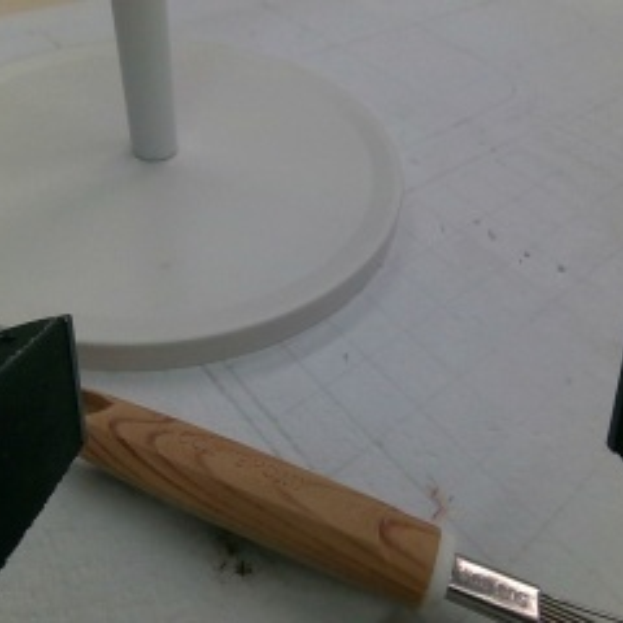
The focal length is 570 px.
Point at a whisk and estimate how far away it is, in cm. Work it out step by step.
Position in the image: (260, 499)
Edges: (326, 573), (361, 495)
Span in pixels = sqrt((361 - 326)^2 + (573 - 495)^2) = 85 px
Real span: about 2.0 cm
Depth = focal length * real span / span in pixels = 570 * 2.0 / 85 = 13.4 cm
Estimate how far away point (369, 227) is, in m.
0.219
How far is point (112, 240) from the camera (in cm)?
20.0
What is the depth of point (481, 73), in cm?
34.5
